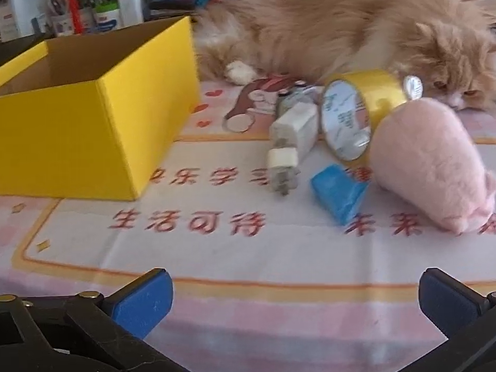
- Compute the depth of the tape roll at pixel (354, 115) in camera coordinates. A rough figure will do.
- 39 centimetres
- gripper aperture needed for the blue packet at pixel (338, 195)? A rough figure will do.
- 4 centimetres
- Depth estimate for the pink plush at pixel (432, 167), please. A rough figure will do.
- 25 centimetres
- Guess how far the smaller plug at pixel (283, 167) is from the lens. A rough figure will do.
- 32 centimetres
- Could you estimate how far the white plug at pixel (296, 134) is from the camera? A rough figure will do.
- 34 centimetres
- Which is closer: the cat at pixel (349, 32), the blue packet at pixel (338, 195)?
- The blue packet
